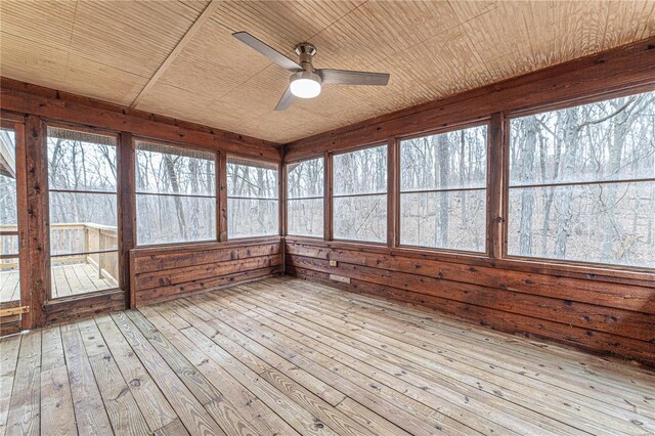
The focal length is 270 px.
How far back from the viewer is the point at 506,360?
89.4 inches

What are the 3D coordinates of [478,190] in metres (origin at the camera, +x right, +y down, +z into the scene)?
(1.73, -0.31, 3.07)

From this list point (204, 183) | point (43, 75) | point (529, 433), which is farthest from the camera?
point (204, 183)

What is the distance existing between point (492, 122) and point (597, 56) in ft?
2.88

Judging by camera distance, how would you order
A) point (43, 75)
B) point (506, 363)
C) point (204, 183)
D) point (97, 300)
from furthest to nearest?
1. point (204, 183)
2. point (97, 300)
3. point (43, 75)
4. point (506, 363)

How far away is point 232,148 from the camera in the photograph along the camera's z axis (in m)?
4.59

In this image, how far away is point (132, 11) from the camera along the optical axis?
1.83 meters

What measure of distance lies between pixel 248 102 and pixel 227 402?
312cm

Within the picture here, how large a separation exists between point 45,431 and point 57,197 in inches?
103

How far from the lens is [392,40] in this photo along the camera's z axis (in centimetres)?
214

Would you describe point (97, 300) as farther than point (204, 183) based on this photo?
No

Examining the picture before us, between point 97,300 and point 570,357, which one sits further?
point 97,300

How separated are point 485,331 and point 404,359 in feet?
3.79

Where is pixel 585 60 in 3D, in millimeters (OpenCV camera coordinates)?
(2293, -1394, 2371)

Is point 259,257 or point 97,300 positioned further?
point 259,257

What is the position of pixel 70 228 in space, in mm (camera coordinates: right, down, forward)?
(-3015, 126, 3131)

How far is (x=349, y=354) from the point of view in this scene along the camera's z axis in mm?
2371

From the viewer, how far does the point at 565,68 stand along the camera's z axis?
2469 millimetres

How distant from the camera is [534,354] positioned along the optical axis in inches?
93.6

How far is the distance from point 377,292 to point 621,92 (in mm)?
3225

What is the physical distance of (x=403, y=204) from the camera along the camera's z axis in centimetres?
372

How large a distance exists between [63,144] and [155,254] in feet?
5.38

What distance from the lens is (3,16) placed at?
1.86 m
